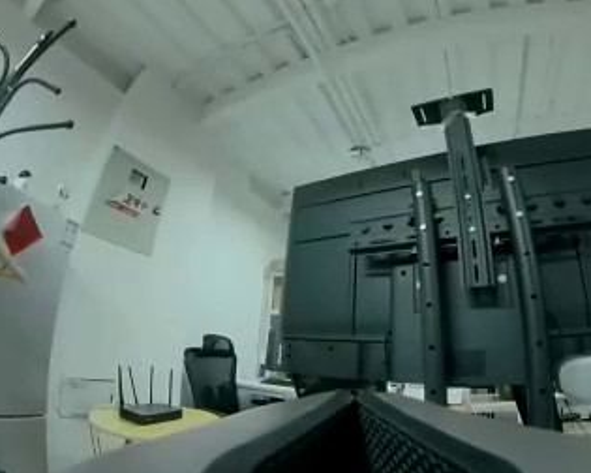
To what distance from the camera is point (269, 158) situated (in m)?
2.96

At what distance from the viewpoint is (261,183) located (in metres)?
3.29

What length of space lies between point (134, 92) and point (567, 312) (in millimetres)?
2551

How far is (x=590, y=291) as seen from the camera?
42.2cm

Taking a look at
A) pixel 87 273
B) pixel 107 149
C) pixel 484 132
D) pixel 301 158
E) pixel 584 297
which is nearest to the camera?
pixel 584 297

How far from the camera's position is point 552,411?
1.050ft

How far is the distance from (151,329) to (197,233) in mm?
794

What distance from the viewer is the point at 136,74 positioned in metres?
2.01

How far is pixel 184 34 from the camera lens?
1708mm

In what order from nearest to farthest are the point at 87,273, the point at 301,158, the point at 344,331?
1. the point at 344,331
2. the point at 87,273
3. the point at 301,158

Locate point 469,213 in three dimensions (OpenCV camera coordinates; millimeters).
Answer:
(409, -61, 588)

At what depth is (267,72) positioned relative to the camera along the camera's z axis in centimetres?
197.4

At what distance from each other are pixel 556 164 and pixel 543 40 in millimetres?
1562

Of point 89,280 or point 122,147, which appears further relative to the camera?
point 122,147

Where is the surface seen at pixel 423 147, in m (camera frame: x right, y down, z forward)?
(1.187, -0.872, 2.458)

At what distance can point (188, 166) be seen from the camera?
86.54 inches

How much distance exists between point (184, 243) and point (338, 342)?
1649mm

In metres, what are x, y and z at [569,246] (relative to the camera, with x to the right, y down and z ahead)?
(0.646, 0.016, 0.484)

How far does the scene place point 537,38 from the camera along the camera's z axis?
1.22 meters

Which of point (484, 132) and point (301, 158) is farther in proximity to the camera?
point (301, 158)

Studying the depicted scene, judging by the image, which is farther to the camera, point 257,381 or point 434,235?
point 257,381

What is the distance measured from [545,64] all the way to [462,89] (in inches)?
25.38

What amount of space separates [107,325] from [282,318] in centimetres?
122.4
